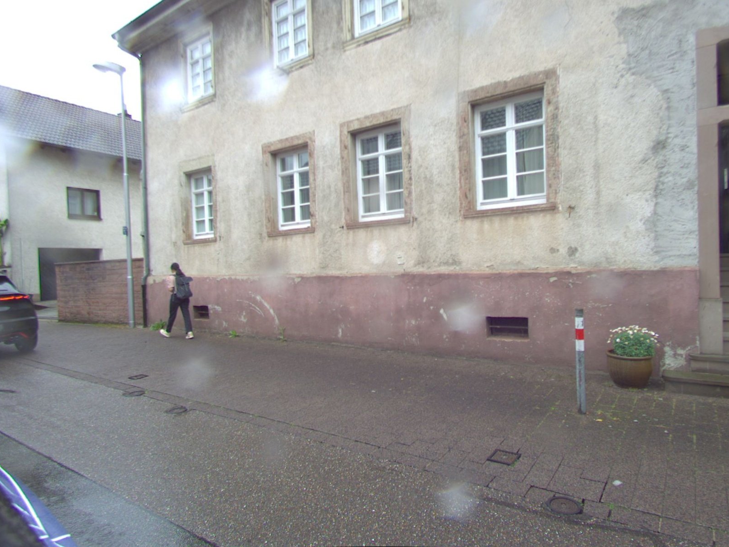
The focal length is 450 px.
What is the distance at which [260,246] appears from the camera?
29.3 feet

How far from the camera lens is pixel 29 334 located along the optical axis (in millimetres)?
8096

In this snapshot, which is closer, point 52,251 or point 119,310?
point 119,310

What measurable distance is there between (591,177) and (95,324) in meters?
12.9

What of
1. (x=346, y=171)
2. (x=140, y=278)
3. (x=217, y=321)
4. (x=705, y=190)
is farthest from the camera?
(x=140, y=278)

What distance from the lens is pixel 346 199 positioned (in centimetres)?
757

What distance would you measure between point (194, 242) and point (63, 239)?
42.2ft

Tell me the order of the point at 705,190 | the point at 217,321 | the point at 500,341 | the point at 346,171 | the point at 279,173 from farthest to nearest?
the point at 217,321 → the point at 279,173 → the point at 346,171 → the point at 500,341 → the point at 705,190

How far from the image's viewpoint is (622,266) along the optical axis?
484cm

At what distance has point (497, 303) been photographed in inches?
235

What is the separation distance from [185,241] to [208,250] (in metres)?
0.87

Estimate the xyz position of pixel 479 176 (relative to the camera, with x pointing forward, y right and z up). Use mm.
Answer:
(6350, 1630, 1329)

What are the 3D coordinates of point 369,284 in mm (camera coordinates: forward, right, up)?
(7266, 87, -171)

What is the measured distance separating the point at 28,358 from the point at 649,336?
962cm

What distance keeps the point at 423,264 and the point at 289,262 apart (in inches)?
111

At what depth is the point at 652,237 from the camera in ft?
16.2

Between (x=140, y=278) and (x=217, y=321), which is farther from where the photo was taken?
(x=140, y=278)

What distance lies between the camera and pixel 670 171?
15.7 feet

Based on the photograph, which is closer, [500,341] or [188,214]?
[500,341]

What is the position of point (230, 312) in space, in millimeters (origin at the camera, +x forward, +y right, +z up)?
(9436, -2722, -785)

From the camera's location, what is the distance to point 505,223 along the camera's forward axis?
5.95 metres

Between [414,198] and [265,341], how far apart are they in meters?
4.03

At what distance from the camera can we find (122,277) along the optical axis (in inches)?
479
